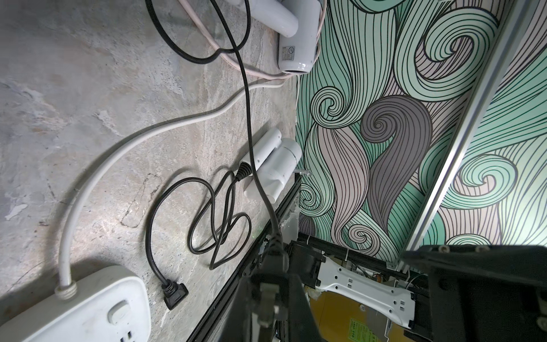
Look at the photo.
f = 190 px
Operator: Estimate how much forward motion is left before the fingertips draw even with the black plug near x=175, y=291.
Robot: 8.9 centimeters in the pointing direction.
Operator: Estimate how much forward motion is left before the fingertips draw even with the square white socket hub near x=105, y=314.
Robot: 3.2 centimeters in the pointing direction.
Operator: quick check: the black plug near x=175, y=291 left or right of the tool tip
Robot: My answer: left.
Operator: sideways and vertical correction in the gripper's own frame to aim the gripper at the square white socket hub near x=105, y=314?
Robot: Move 13.8 centimeters left and 8.3 centimeters down.
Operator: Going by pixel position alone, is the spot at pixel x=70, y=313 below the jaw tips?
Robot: Yes.
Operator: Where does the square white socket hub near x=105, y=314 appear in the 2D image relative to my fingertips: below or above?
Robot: In the 2D image, the square white socket hub near x=105, y=314 is below the fingertips.
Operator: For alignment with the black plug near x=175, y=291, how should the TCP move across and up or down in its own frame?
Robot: You'd move 11.7 centimeters left and 14.1 centimeters down.
